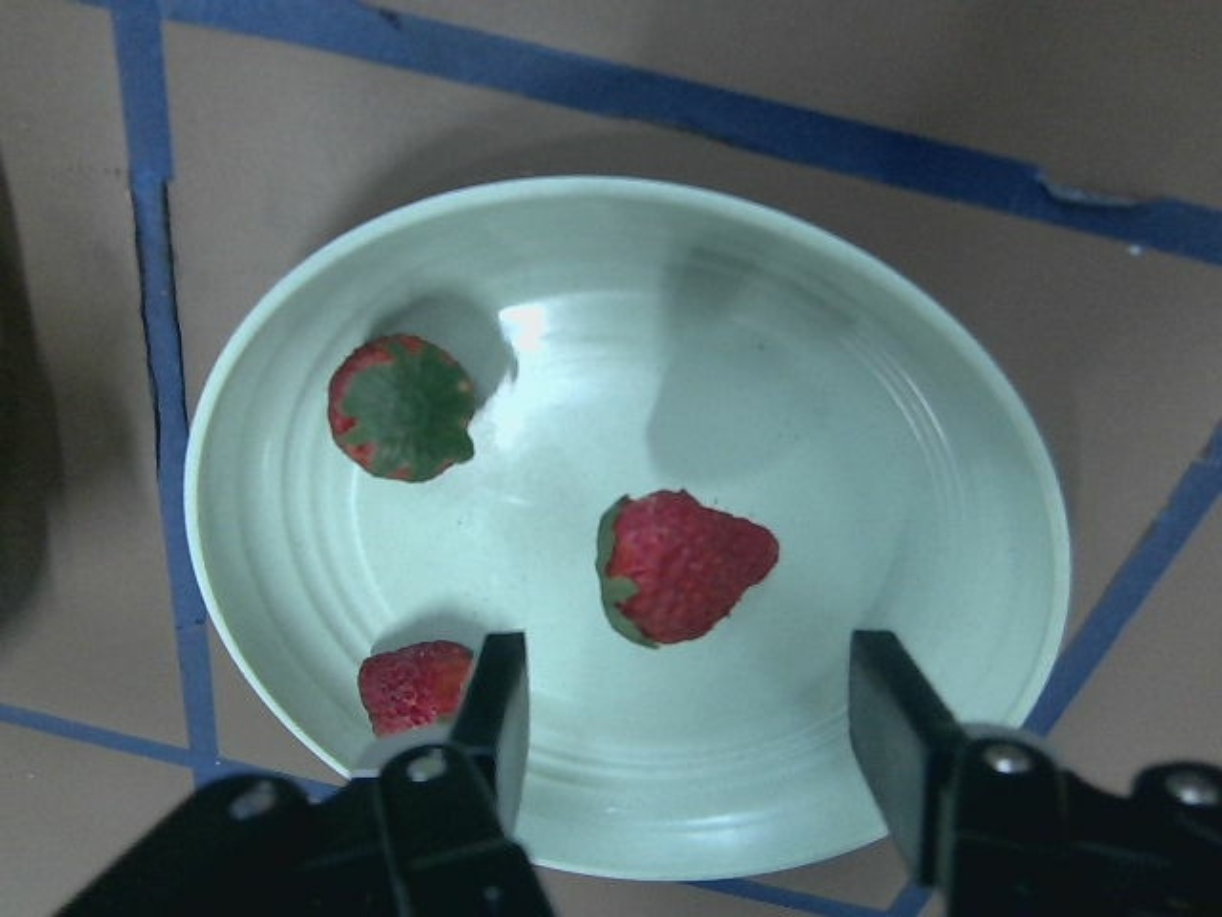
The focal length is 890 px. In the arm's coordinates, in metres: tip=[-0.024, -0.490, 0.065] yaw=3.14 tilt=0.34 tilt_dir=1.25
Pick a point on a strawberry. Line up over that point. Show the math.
Strawberry: at (680, 562)
Where the gripper would land: (704, 523)
Gap right in the image ≈ -0.005 m
Gap up in the image ≈ -0.006 m
Image right, in the arm's axes = (cos(yaw), sin(yaw)) = (cos(3.14), sin(3.14)) = (-1.000, 0.002)
Image up, in the arm's axes = (-sin(yaw), cos(yaw)) = (-0.002, -1.000)
Move = gap right × image right + gap up × image up = -0.005 × (-1.000, 0.002) + (-0.006) × (-0.002, -1.000) = (0.005, 0.006) m
Goal = tip + move = (-0.024, -0.490) + (0.005, 0.006) = (-0.019, -0.484) m
Length of the move = √(0.005² + 0.006²) = 0.008 m
Lined up already (within 0.02 m)? 0.008 < 0.02, so yes
